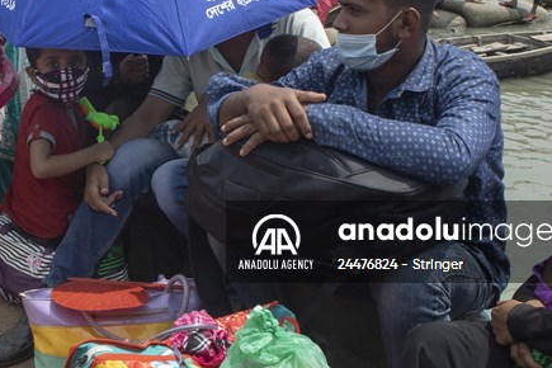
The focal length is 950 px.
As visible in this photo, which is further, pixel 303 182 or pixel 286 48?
pixel 286 48

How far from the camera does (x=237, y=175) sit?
101 inches

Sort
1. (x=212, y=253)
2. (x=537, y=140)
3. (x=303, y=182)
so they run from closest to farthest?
1. (x=303, y=182)
2. (x=212, y=253)
3. (x=537, y=140)

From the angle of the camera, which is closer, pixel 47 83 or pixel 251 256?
pixel 251 256

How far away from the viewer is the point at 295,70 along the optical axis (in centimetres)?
295

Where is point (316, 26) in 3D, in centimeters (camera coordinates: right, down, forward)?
(15, -59, 358)

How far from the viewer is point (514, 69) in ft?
36.9

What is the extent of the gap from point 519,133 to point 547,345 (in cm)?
781

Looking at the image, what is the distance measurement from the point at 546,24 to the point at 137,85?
12.1 m

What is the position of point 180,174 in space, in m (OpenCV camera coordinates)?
(-0.30, -0.03, 3.02)

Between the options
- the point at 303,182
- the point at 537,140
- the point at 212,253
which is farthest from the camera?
the point at 537,140

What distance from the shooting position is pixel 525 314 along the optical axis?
7.61ft

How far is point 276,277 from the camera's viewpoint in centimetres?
278

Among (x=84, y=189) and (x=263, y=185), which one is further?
(x=84, y=189)

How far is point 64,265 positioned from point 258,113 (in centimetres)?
108

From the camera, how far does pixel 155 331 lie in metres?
2.98

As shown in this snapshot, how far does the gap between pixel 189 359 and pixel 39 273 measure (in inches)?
55.4

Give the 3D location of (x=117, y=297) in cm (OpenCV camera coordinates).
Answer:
(-49, 35, 292)

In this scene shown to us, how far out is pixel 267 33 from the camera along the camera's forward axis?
3591mm

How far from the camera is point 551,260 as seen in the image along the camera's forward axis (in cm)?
248

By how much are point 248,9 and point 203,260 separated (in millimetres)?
880

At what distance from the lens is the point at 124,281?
3.22 m

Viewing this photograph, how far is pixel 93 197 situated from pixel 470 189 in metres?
1.21
